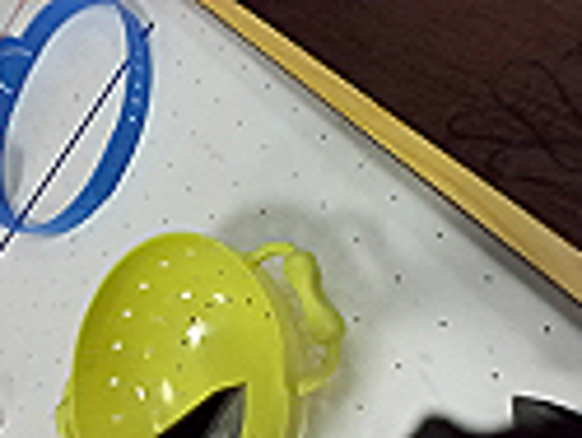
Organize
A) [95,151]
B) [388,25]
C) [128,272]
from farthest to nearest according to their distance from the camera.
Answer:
[388,25], [95,151], [128,272]

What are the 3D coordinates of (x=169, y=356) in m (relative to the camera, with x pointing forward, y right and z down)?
(0.215, -0.060, 0.069)

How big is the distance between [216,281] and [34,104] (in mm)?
299

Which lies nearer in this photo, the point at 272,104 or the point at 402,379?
the point at 402,379

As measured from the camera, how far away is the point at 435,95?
98.8 centimetres

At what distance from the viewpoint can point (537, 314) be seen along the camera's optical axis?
0.147 meters

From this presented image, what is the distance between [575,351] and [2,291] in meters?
0.391

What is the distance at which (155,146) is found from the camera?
282 mm

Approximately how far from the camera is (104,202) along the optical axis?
0.300 metres

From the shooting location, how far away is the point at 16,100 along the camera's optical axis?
406mm

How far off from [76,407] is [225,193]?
125 mm

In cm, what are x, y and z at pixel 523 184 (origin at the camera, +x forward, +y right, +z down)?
(84.6, 48.3, -7.3)

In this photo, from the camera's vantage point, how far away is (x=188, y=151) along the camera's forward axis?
0.868 ft

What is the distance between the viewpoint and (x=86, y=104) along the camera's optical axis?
1.121ft

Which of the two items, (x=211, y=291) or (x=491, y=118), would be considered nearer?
(x=211, y=291)

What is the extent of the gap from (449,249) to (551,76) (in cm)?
89.2

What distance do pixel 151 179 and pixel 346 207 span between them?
14.3 cm

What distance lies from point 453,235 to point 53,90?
35.9 centimetres

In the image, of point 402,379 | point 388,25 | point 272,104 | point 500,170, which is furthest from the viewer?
point 388,25

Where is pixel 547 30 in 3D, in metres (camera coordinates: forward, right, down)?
(0.872, 0.551, -0.407)

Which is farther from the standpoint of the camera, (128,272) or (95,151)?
(95,151)

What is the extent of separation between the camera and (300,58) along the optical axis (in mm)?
211

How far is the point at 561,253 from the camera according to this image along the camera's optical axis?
135 mm
